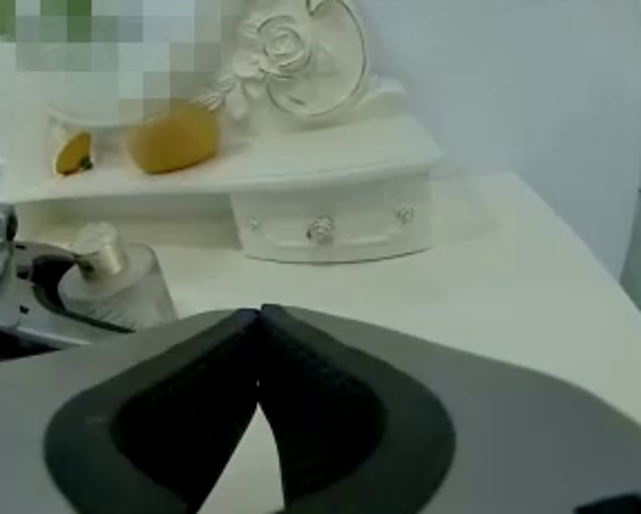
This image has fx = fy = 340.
> The spot at <374, 374> and the spot at <275, 220>: which of them is farther from the lens?
The spot at <275, 220>.
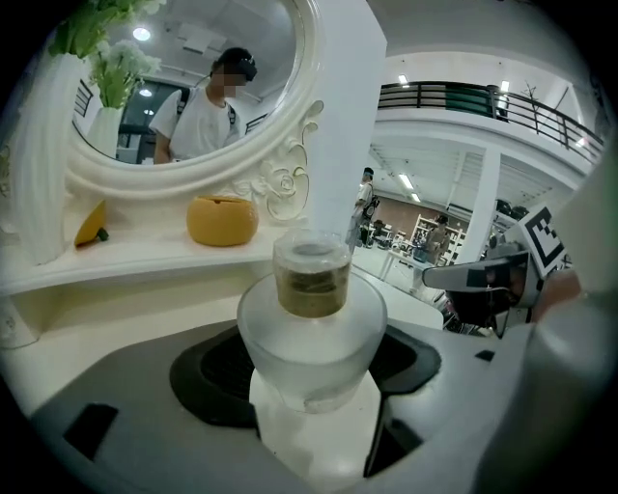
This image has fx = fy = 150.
> The spot at <231, 147> and the spot at <204, 244>: which of them is farther from the lens?
The spot at <231, 147>.
